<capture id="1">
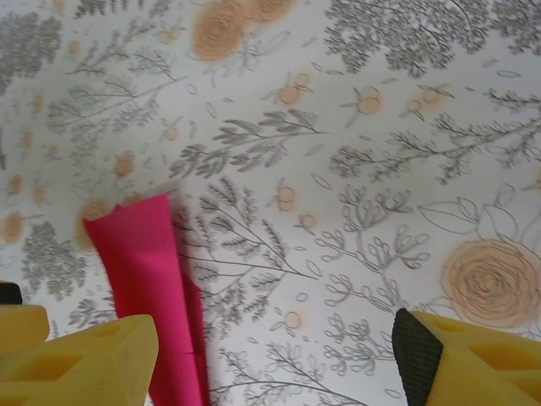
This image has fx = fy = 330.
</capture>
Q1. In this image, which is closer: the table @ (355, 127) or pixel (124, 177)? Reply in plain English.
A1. The table @ (355, 127) is closer to the camera.

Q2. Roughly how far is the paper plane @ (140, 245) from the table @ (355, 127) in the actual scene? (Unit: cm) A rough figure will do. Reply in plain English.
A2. Roughly 15 centimeters in a straight line.

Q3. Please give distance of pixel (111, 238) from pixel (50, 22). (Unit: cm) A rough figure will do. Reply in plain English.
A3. It comes to 23 centimeters.

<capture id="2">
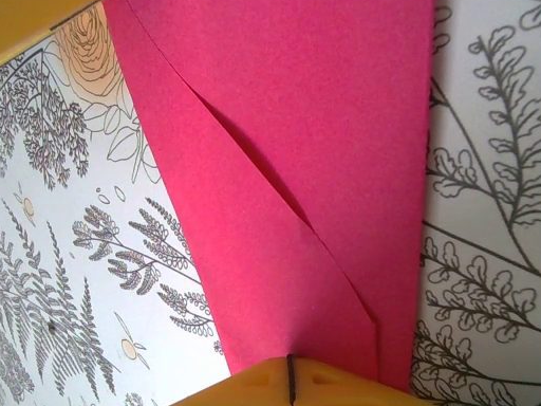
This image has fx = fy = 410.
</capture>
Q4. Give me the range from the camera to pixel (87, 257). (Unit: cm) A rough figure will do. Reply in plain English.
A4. Looks like 15 centimeters.

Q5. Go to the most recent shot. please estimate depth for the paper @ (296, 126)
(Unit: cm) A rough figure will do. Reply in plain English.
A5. Approximately 8 centimeters.

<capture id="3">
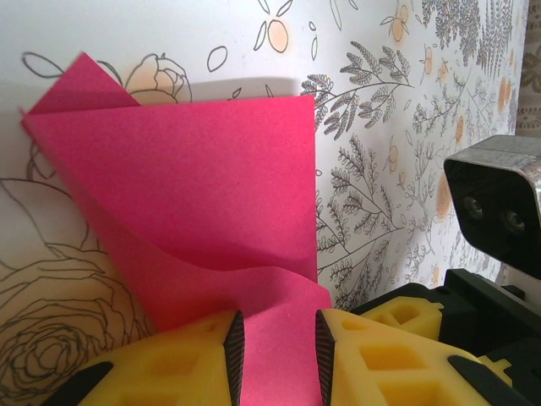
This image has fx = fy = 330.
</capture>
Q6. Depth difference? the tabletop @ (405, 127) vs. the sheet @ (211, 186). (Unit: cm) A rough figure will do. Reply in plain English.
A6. About 10 centimeters further away.

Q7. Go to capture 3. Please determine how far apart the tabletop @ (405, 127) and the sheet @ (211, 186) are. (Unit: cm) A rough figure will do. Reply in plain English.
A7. Estimated: 14 centimeters.

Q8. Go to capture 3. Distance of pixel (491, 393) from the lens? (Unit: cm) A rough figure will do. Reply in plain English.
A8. It's roughly 5 centimeters from the lens.

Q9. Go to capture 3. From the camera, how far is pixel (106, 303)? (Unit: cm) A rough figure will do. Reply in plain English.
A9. Somewhere near 7 centimeters.

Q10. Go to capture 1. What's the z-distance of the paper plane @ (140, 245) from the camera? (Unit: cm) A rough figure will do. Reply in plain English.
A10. Depth: 22 centimeters.

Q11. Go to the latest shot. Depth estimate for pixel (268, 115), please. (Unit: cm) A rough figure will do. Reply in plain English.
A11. About 9 centimeters from the camera.

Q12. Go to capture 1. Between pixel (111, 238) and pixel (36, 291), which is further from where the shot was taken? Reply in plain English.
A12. Pixel (36, 291) is the farther one.

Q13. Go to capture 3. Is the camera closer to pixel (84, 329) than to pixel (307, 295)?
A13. Yes

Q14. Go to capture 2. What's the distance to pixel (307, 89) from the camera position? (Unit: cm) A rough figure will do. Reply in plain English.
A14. Estimated at 7 centimeters.

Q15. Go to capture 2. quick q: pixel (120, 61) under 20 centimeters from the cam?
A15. Yes

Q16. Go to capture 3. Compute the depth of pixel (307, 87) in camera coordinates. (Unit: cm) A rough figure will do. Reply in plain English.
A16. Close to 11 centimeters.

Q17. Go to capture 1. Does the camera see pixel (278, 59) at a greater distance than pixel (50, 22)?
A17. No

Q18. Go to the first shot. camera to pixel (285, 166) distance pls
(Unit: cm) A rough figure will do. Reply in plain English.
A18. Its depth is about 19 centimeters.

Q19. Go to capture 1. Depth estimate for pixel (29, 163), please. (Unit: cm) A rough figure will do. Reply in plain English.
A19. Roughly 30 centimeters from the viewpoint.

